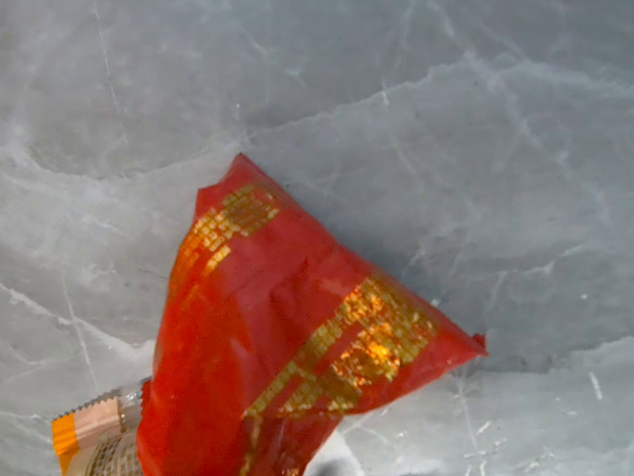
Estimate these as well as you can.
### Can you tell how far the point at [601, 368] is from the camera, in millimeters? No need to be exact. Tell me briefly.
The point at [601, 368] is at a depth of 116 mm.

### What is the distance between the camera and the point at [223, 433], in millimeters? No need to be exact. Use a full sentence.
The range from the camera to the point at [223, 433] is 84 mm.

### Which one is farther, camera-wise: the point at [181, 104] or the point at [209, 343]? Use a full sentence.
For the point at [181, 104] versus the point at [209, 343], the deeper object is the point at [181, 104].

### depth from camera for the point at [466, 95]
[millimeters] No need to be exact. Use a full sentence.
Judging by eye, the point at [466, 95] is 120 mm from the camera.

### Camera distance of the point at [263, 443], in millimeters? No need to be exact. Use a full sentence.
The camera is separated from the point at [263, 443] by 86 mm.

### Estimate the distance that separates the point at [209, 343] and the point at [181, 104]. [millimeters] No need to be exact. Use a full sentence.
The actual distance between the point at [209, 343] and the point at [181, 104] is close to 76 mm.

### What is the true 3D distance from the point at [466, 95] to the point at [263, 443], in millimeters? No need to be exact. Use a full sentence.
From the point at [466, 95] to the point at [263, 443] it is 99 mm.

